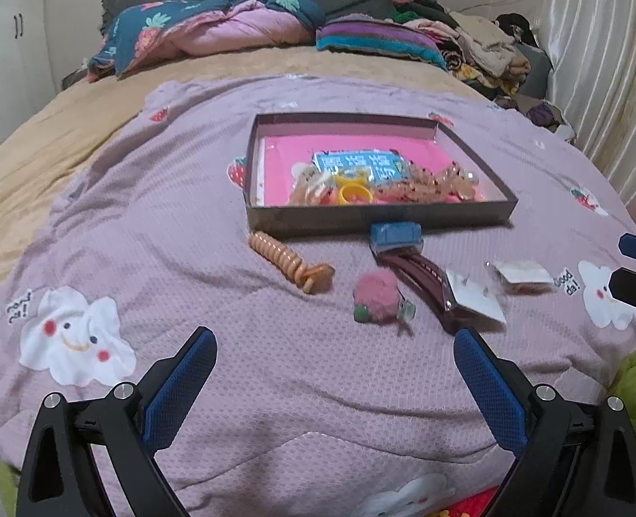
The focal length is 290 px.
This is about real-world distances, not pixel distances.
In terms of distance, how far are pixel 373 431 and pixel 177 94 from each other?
0.681m

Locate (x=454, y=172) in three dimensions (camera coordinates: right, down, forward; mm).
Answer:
(147, -92, 283)

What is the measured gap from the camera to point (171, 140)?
36.6 centimetres

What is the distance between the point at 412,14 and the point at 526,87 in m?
0.899

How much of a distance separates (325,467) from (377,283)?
0.134 metres

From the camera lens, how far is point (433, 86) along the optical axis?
75.9 centimetres

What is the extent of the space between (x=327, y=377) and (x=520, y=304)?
19.5cm

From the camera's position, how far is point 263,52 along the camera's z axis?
0.998 meters

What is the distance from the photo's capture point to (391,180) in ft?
1.055

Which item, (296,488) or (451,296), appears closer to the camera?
(296,488)

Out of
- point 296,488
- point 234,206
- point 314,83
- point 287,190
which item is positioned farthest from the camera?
point 314,83

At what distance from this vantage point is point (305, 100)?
51.3 centimetres

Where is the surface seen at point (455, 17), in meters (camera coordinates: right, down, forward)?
(0.934, -1.680, 1.352)

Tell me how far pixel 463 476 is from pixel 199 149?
18.69 inches

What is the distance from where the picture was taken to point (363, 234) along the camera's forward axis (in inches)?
11.05

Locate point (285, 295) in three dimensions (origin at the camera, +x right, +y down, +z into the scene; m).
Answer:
(-0.026, 0.030, 0.232)

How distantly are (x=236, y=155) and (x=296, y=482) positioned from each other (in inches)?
14.40

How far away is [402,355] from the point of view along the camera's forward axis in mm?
198

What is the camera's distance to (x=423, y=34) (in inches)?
41.07

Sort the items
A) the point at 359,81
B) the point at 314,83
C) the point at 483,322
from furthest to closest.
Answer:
the point at 359,81 → the point at 314,83 → the point at 483,322

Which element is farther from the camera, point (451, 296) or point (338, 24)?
point (338, 24)

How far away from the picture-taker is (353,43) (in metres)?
0.997

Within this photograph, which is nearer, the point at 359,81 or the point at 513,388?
the point at 513,388
